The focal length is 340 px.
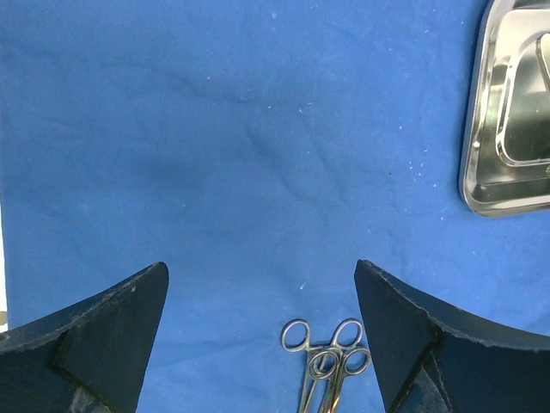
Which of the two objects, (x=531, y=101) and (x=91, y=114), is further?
(x=531, y=101)

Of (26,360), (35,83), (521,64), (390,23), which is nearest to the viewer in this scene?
(26,360)

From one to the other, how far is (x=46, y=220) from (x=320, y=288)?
0.185 meters

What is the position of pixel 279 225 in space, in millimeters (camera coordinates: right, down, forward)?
(-1, 11, 228)

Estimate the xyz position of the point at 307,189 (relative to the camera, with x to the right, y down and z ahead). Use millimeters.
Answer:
(18, -13, 223)

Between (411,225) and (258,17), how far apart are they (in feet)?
0.580

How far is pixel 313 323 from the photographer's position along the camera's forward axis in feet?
0.864

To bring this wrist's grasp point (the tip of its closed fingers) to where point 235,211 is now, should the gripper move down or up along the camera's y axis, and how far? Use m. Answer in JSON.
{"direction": "up", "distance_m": 0.023}

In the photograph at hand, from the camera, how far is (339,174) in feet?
0.739

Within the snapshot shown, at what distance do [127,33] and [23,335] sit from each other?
15.8cm

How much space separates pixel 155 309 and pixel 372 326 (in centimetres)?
8.3

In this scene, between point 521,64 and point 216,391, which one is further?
point 216,391

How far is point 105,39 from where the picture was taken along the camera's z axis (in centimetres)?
17.2

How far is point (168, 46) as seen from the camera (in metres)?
0.179

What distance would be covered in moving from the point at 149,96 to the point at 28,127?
0.217ft

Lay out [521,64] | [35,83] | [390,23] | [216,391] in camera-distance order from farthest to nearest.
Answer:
[216,391] > [521,64] > [390,23] > [35,83]

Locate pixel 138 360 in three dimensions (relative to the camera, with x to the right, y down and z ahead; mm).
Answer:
(-49, 52, 114)

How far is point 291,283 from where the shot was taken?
246 millimetres

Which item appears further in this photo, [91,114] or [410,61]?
[410,61]

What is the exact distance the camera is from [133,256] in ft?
0.700

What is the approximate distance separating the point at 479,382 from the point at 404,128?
0.192 m

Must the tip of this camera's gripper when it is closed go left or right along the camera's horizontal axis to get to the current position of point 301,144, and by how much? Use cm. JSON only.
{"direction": "right", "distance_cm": 2.1}

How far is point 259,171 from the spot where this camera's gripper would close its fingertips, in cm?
8.0

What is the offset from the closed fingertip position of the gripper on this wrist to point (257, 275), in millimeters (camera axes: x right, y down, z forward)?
(-8, 22, 89)

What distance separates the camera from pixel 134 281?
0.377 feet

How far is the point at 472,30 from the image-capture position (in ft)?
0.699

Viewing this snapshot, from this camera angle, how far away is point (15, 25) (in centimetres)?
16.3
